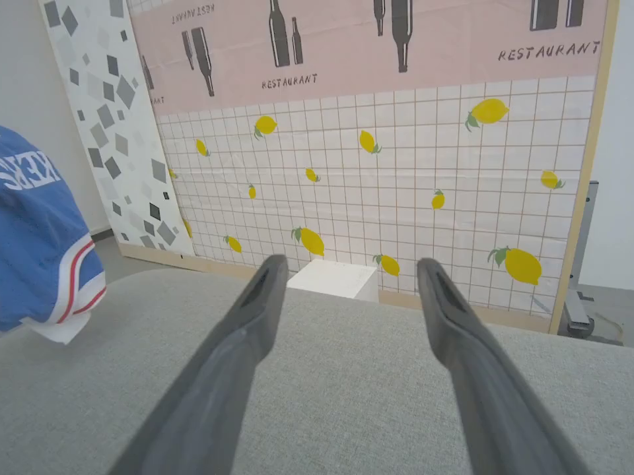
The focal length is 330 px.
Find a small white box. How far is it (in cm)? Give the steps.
Location: (333, 276)
Edge pixels: (296, 272), (378, 284)
Span in pixels = √((378 - 296)² + (284 - 272)²) = 83 px
Physical span ≈ 24.0 cm
Depth = focal length × physical span / span in pixels = 330 × 24.0 / 83 = 95.4 cm
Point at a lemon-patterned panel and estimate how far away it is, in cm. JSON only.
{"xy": [380, 185], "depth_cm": 85.4}
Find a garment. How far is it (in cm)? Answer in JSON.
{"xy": [16, 225], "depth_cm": 29.7}
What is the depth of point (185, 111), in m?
1.042
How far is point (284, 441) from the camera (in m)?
0.237
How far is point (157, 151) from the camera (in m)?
1.168
